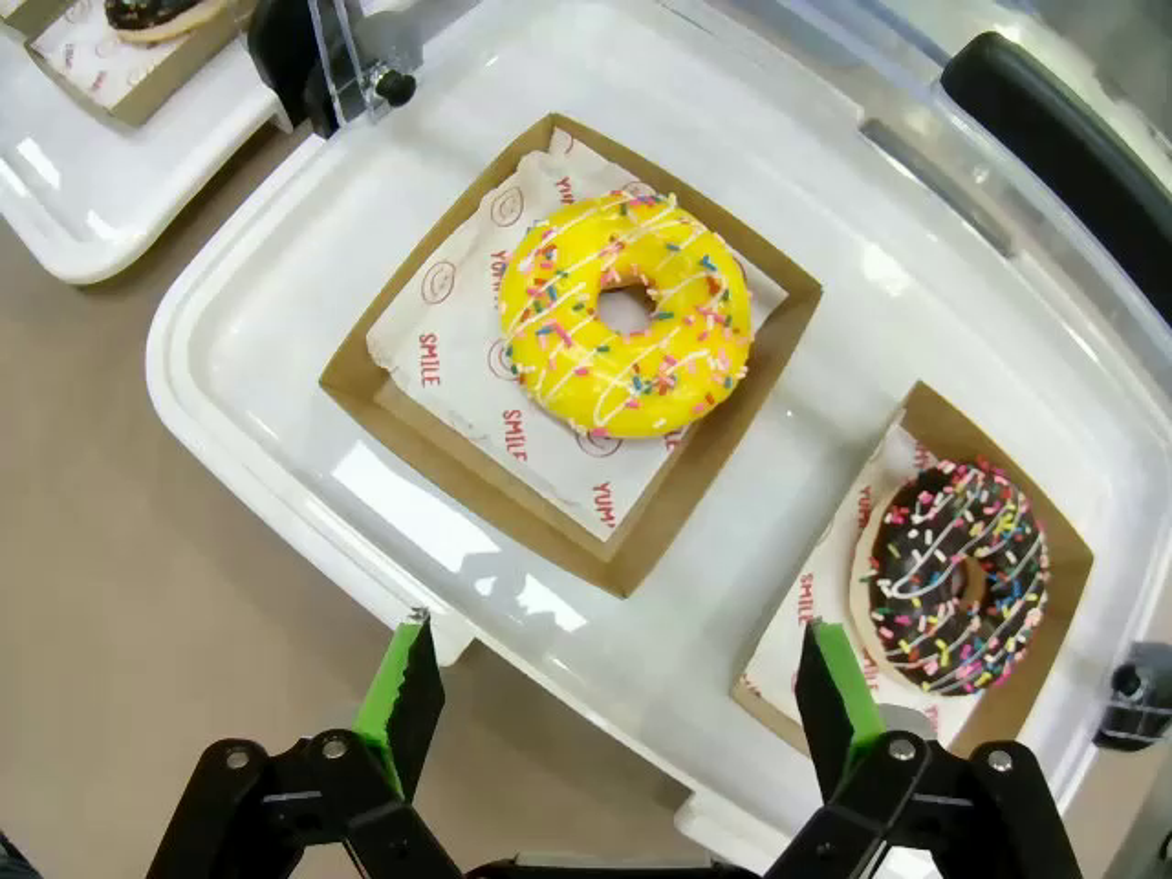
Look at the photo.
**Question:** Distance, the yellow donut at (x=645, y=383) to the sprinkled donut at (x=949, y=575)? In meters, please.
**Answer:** 0.134 meters

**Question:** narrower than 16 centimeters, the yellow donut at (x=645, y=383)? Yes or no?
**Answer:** Yes

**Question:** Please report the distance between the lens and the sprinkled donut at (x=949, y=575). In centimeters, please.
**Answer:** 22.0 centimeters

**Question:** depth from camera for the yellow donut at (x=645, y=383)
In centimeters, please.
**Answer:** 22.4 centimeters

